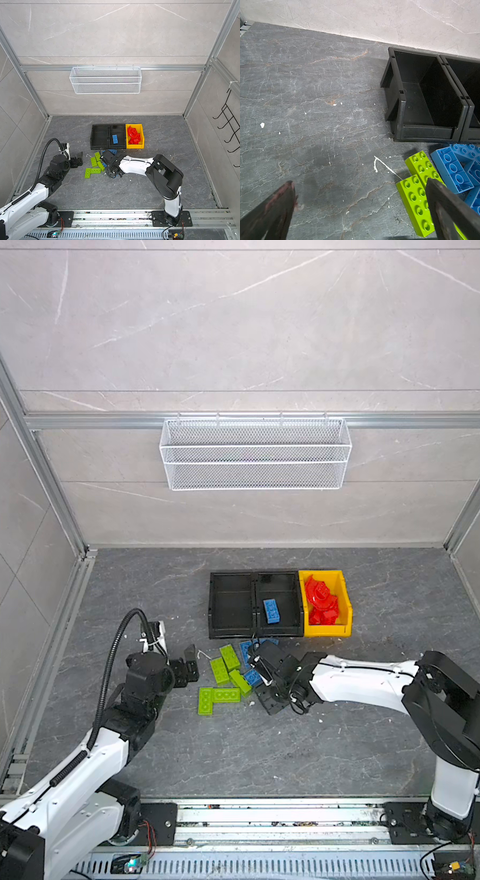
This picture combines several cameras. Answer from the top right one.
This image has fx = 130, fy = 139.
remaining end effector advance to the green legos at column 413, row 199 ... 0.057 metres
in-plane offset from the tool axis to the green legos at column 413, row 199 ... right by 0.074 metres, down by 0.097 metres
